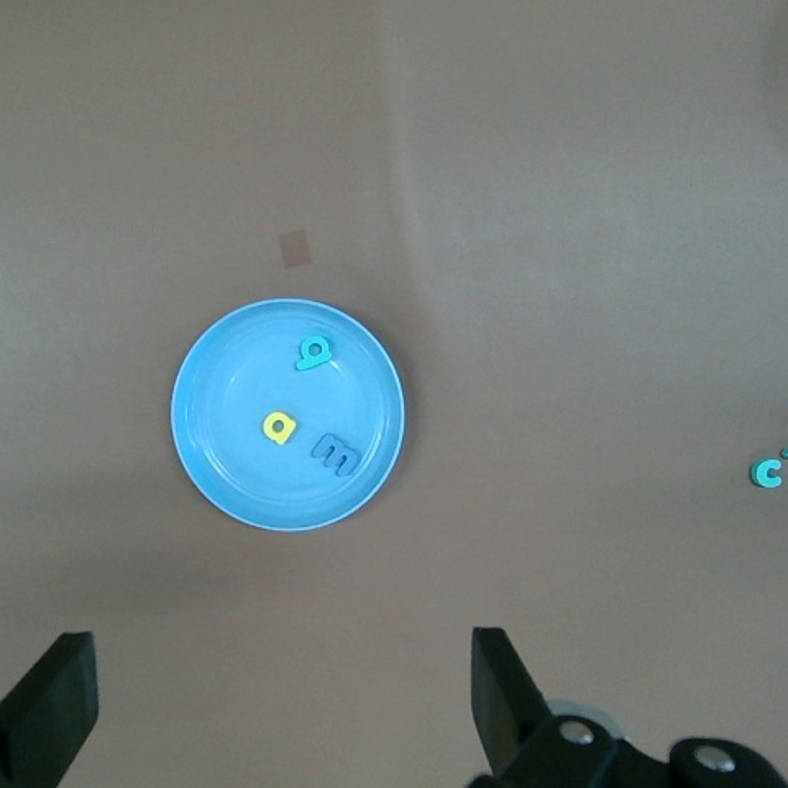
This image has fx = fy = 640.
Estimate the camera's range to the blue plate at column 286, row 398. Report lengths in mm. Use a full sentence. -> The distance between the camera and the blue plate at column 286, row 398 comes out to 554 mm.
To center the blue plate at column 286, row 398 on the gripper's axis, what sideways and vertical motion is required (mm)? Use a full sentence. -> Lining the jaws up with the blue plate at column 286, row 398 requires a translation of 26 mm to the left and 31 mm up.
